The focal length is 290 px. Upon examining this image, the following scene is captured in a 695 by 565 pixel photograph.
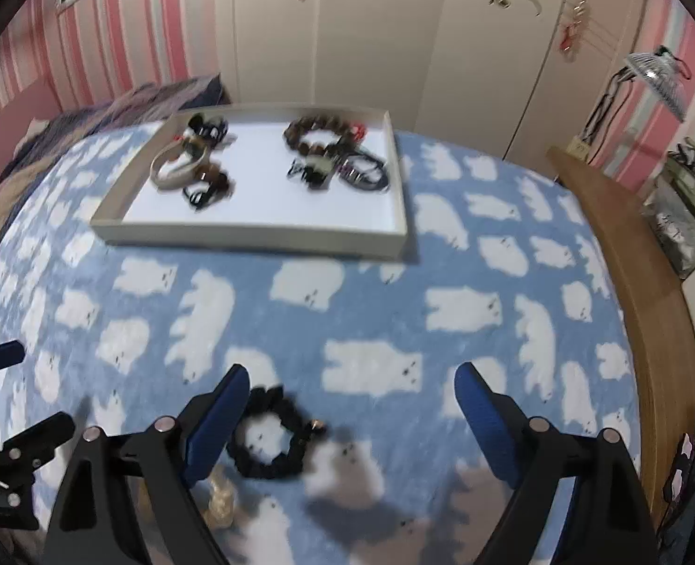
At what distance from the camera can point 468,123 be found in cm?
92.6

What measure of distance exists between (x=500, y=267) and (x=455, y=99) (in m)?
0.923

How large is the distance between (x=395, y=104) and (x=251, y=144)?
822 millimetres

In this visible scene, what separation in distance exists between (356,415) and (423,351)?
72 mm

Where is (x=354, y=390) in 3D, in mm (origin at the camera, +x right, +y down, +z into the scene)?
(5, 77, 197)

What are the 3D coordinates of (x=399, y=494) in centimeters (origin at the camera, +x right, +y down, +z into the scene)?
(3.5, 14.5, 15.7)

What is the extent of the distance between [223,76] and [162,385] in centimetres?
117.8

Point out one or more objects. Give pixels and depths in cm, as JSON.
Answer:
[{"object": "tray", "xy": [255, 236], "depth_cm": 23.2}]

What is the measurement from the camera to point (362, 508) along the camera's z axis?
15.0cm

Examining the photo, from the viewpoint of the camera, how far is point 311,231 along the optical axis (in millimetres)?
227

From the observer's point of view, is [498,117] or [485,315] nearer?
[485,315]

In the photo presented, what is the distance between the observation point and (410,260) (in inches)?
10.27

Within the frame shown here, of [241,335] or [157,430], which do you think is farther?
[241,335]

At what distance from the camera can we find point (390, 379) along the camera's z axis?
203 mm

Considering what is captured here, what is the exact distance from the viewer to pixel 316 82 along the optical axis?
2.890 ft

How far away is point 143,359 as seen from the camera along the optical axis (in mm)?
187

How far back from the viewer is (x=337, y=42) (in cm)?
74.1

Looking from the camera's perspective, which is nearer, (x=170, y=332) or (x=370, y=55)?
(x=170, y=332)
